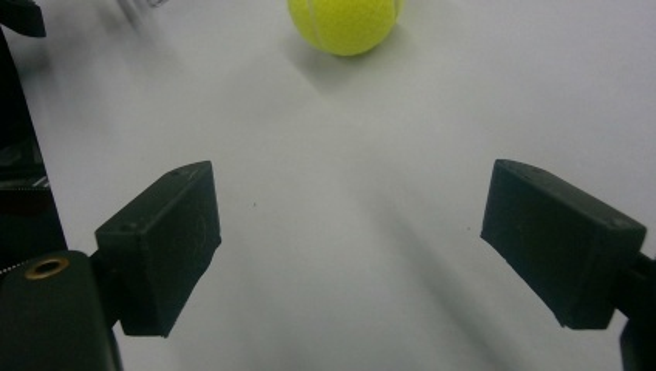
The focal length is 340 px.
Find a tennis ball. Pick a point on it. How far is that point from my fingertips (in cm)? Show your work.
Where the fingertips would meet: at (354, 204), depth ≈ 11.2 cm
Tennis ball: at (347, 23), depth ≈ 17.6 cm
Forward = object depth - fingertip depth = 17.6 - 11.2 = 6.4 cm
Right of the fingertips ≈ 0.2 cm
Down from the fingertips ≈ -9.1 cm
Distance = √(forward² + right² + down²) = √(6.4² + 0.2² + (-9.1)²) = 11.1 cm
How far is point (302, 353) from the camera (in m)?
0.15
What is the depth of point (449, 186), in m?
0.17
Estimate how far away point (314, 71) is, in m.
0.22
